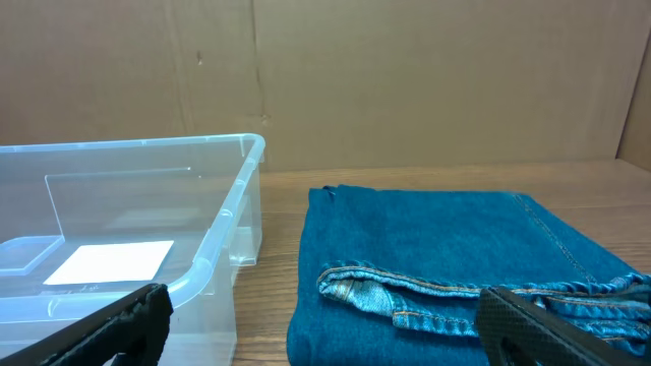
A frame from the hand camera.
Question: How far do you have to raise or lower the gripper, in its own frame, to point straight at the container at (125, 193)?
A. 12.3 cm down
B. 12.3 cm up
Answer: A

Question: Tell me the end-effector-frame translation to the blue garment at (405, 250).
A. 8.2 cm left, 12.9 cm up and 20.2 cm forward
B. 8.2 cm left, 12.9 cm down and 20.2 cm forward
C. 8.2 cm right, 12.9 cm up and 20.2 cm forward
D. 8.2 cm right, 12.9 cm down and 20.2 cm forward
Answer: D

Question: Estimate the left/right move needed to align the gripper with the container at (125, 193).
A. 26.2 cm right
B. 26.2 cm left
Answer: B

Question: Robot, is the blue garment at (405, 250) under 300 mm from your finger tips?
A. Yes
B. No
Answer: A

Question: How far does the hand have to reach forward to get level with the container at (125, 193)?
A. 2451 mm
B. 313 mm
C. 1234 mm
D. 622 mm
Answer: B

